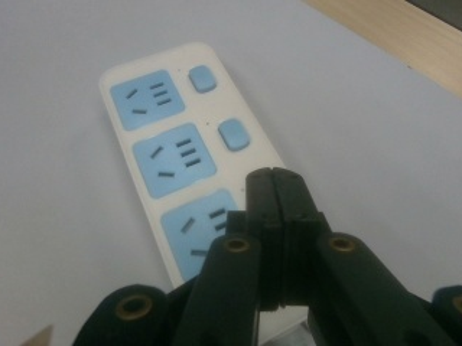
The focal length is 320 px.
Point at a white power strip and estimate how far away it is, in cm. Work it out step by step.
Position in the image: (194, 140)
Edges: (135, 180), (263, 133)
Apparent size = √((263 − 135)² + (180 − 133)²) = 136 px
Real size ≈ 6.9 cm
Distance = focal length × real size / apparent size = 320 × 6.9 / 136 = 16.2 cm
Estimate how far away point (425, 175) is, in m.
0.191
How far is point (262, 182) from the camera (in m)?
0.107
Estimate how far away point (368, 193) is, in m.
0.184
